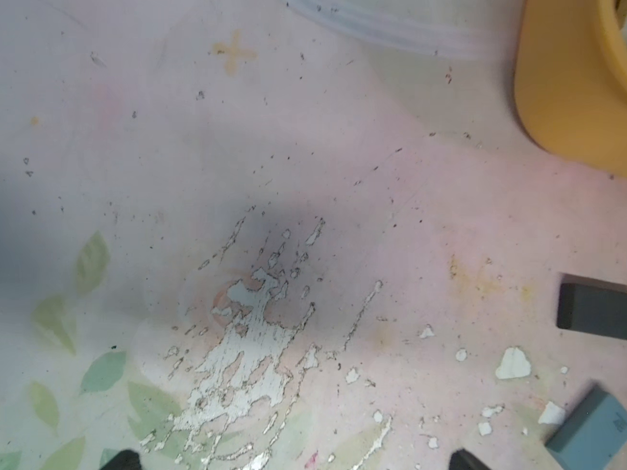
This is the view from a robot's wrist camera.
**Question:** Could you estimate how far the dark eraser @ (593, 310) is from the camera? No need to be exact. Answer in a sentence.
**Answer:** In this image, the depth of the dark eraser @ (593, 310) is roughly 18 cm.

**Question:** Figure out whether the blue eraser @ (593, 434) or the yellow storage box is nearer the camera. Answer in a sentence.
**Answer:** Of the yellow storage box and the blue eraser @ (593, 434), the lower depth value goes to the yellow storage box.

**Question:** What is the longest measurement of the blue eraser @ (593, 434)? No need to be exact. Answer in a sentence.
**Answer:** The maximum extent of the blue eraser @ (593, 434) is roughly 5 cm.

